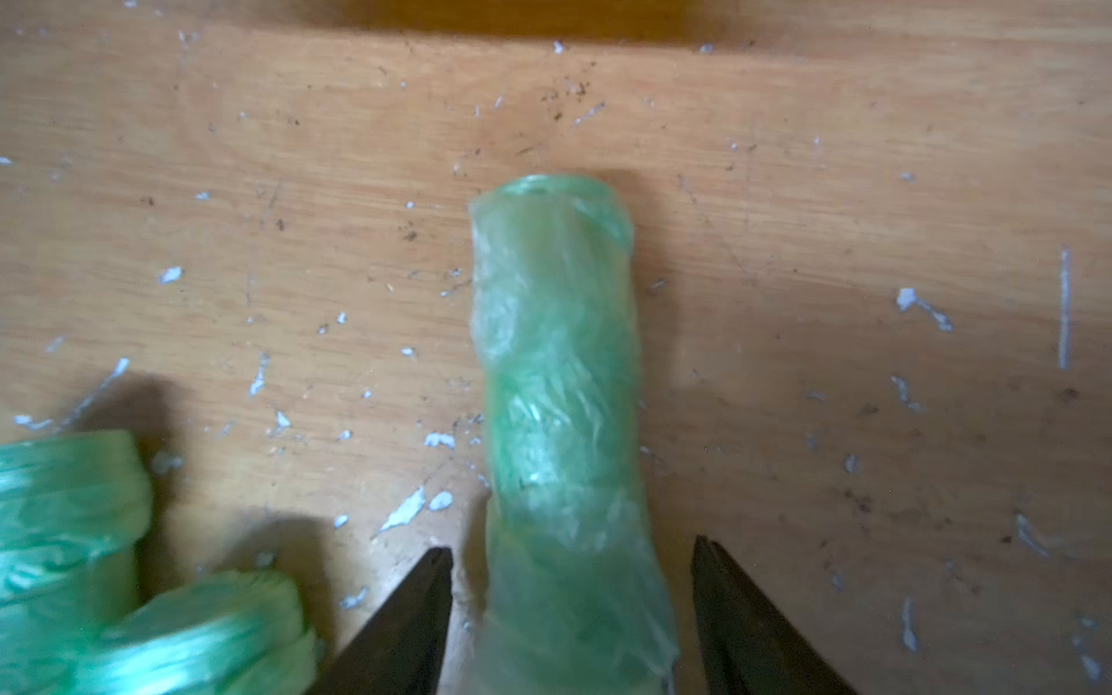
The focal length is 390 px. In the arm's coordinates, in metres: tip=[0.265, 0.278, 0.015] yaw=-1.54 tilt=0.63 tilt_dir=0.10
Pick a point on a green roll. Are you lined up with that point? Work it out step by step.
Green roll: pixel (581, 618)
Where the gripper would land, going straight down: (565, 566)
Gap right in the picture: about 0.004 m
Gap up in the picture: about 0.000 m
Picture right, in the arm's axes = (cos(yaw), sin(yaw)) = (cos(-1.54), sin(-1.54)) = (0.031, -1.000)
Picture up, in the arm's axes = (-sin(yaw), cos(yaw)) = (1.000, 0.031)
Move = gap right * picture right + gap up * picture up = 0.004 * (0.031, -1.000) + 0.000 * (1.000, 0.031) = (0.000, -0.004) m
Goal = tip + move = (0.265, 0.278) + (0.000, -0.004) = (0.265, 0.274) m
Length of the move = sqrt(0.000^2 + (-0.004)^2) = 0.004 m
Lined up (within 0.02 m)? 0.004 < 0.02, so yes
